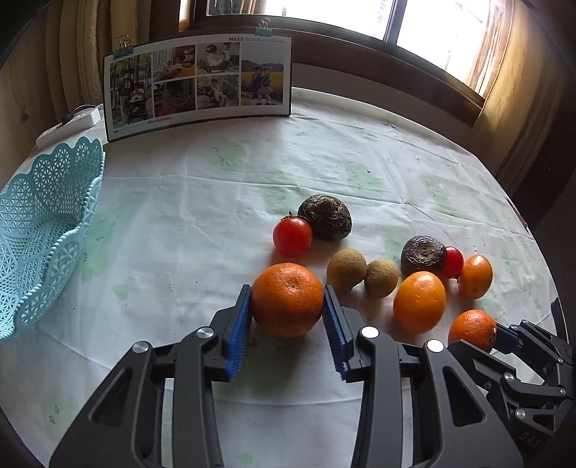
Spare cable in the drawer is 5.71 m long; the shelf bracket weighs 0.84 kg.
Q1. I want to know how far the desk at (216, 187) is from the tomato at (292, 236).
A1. Roughly 9 cm.

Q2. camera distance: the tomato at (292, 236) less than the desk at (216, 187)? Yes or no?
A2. Yes.

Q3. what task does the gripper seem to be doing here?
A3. It seems to be picking up a small round orange item from the table.

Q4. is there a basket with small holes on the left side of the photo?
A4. Yes, a teal one is partly in view on the left.

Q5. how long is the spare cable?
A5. 5.71 m

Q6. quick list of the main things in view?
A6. Teal basket, small round produce, photo display, table, black gripper

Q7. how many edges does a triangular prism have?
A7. 9 edges

